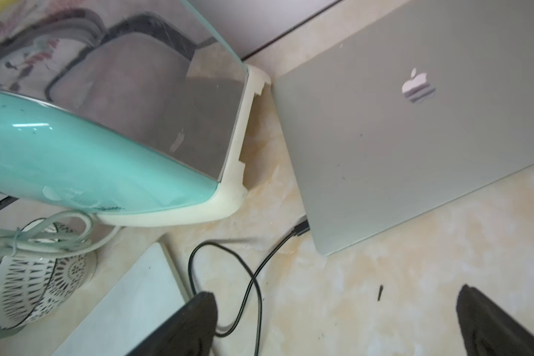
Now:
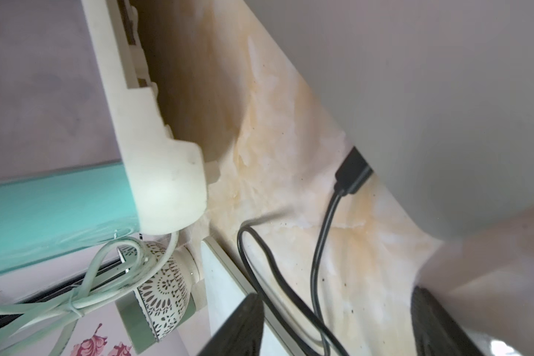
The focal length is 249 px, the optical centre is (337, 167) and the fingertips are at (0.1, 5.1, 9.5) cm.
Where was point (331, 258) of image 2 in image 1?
[266, 268]
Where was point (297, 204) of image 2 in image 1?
[260, 237]
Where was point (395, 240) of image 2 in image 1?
[303, 261]
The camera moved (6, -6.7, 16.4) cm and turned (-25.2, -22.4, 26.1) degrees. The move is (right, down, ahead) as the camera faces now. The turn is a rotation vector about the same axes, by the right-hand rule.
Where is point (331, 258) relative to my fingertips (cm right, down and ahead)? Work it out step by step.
Match in image 1: (266, 268)
Lens distortion: small
Corrected for the turn = (266, 268) rotated by (25.2, 22.4, -26.1) degrees = (388, 153)
Shift in y = 153 - 258 = -105 px
Pixels from centre = 153 - 167 = -14 px
Depth = (focal length * move down - pixels from centre * move ahead) / shift = (249 * (-6.7) - (-14) * 16.4) / (-105) = (-1668.3 - (-229.6)) / (-105) = -1438.7 / (-105) = 13.7 cm
Right of the camera ~ -0.3 cm
Down from the camera ~ 4.6 cm
Offset = (right, down, depth) - fingertips = (-0.3, 4.6, 13.7) - (0.1, 5.1, 9.5) = (-0.4, -0.5, 4.2) cm
Between the fingers? no
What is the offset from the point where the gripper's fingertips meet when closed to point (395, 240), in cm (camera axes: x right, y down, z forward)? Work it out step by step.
Match in image 1: (303, 261)
Lens distortion: small, but non-square pixels can throw off triangulation
Depth by eye ~ 10.0 cm
Right of the camera ~ 2.3 cm
Down from the camera ~ 2.7 cm
Offset = (right, down, depth) - fingertips = (2.3, 2.7, 10.0) - (0.1, 5.1, 9.5) = (2.2, -2.4, 0.5) cm
Between the fingers? no
